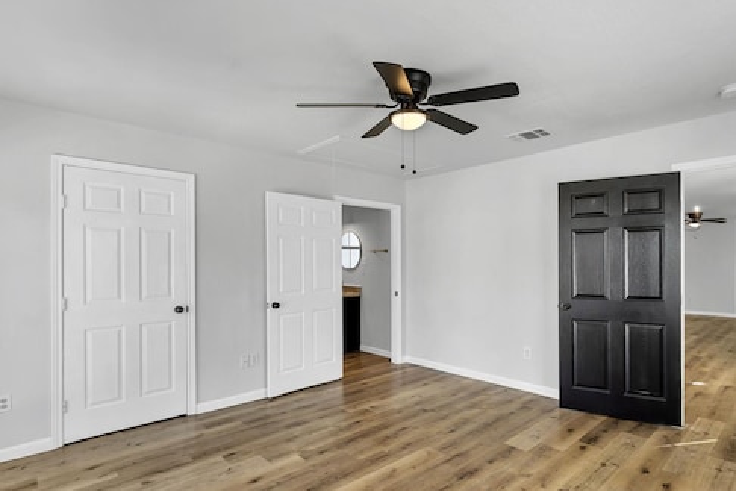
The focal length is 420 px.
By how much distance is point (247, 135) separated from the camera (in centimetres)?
406

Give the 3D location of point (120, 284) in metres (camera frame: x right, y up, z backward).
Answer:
(-2.05, -0.33, -3.80)

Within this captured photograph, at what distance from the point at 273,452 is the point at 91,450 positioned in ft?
4.54

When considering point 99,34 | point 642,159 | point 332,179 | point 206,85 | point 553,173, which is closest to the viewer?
point 99,34

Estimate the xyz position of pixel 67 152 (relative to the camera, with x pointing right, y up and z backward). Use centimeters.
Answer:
(-231, 72, -360)

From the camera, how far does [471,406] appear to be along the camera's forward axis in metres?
4.01

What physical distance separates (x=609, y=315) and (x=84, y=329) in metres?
4.43

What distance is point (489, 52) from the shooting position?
2347 millimetres

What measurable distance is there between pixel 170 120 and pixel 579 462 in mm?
4102

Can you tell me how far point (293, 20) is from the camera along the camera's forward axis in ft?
7.04

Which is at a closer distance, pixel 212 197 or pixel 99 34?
pixel 99 34

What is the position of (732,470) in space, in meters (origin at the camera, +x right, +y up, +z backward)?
(2.43, -1.50, -2.54)

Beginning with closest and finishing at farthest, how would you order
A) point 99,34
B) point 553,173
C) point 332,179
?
1. point 99,34
2. point 553,173
3. point 332,179

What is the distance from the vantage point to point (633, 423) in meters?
3.43

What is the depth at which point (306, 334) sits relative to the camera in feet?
15.9

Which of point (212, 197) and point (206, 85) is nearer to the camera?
point (206, 85)

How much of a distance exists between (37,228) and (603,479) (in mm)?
4381

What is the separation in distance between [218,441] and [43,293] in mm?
1728

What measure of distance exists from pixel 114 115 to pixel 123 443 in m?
2.59

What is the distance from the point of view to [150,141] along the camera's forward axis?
3.99 metres

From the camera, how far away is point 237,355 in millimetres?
4380

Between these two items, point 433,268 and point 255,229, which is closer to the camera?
point 255,229

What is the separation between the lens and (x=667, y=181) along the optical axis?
132 inches
